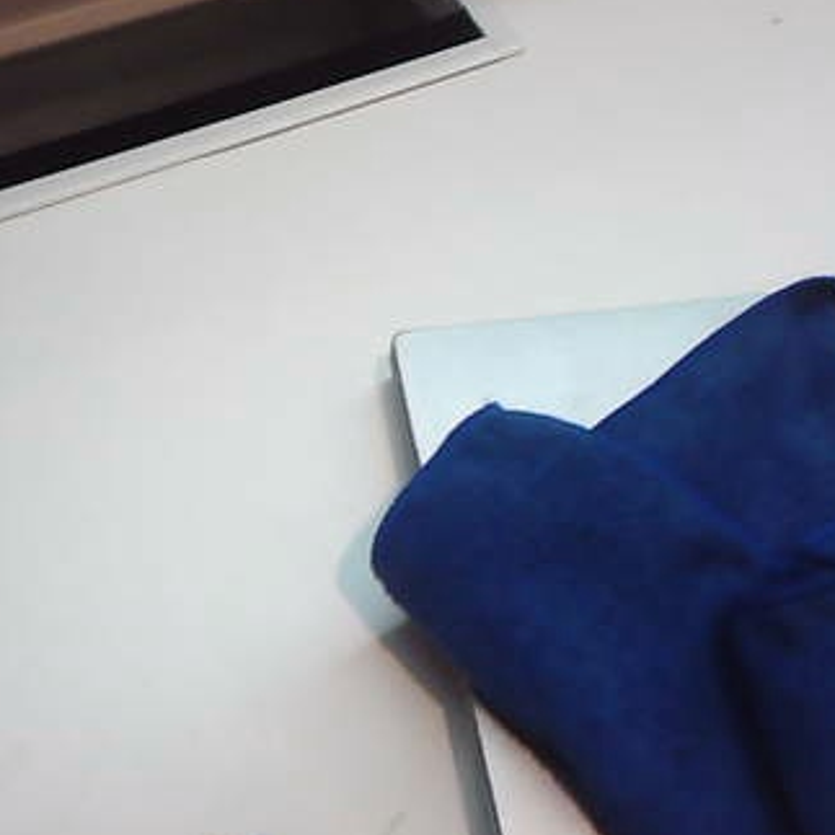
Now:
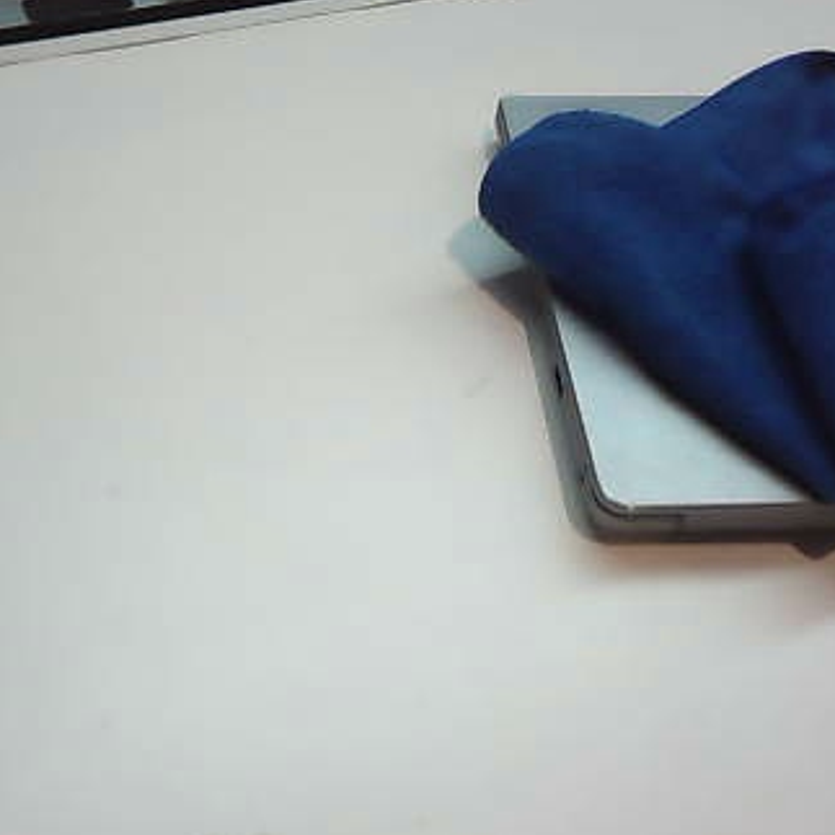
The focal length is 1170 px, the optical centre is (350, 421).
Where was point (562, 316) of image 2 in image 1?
[489, 739]
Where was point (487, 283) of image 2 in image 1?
[392, 638]
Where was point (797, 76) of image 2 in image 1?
[782, 326]
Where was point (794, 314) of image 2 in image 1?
[803, 789]
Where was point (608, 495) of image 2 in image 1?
out of view
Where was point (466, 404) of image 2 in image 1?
out of view
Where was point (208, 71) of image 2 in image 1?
[9, 287]
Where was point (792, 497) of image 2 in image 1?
out of view
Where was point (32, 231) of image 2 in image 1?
out of view
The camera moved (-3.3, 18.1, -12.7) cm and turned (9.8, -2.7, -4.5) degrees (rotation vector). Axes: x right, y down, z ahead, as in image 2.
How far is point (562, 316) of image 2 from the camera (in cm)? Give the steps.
Match in image 1: (489, 739)
Lens distortion: small
Corrected for the turn = (489, 739) rotated by (-9.8, 2.7, 4.5) degrees = (521, 983)
Shift in y = 983 − 316 = 667 px
Pixels from centre = 983 − 421 = 562 px
Depth = (focal length × move down − pixels from centre × move ahead) / shift = (1170 × 18.1 − 562 × (-12.7)) / 667 = (21177 − (-7137.4)) / 667 = 28314.4 / 667 = 42.5 cm
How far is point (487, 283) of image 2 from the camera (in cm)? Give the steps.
Match in image 1: (392, 638)
Lens distortion: small
Corrected for the turn = (392, 638) rotated by (-9.8, 2.7, 4.5) degrees = (425, 860)
Shift in y = 860 − 283 = 577 px
Pixels from centre = 860 − 421 = 439 px
Depth = (focal length × move down − pixels from centre × move ahead) / shift = (1170 × 18.1 − 439 × (-12.7)) / 577 = (21177 − (-5575.3)) / 577 = 26752.3 / 577 = 46.4 cm
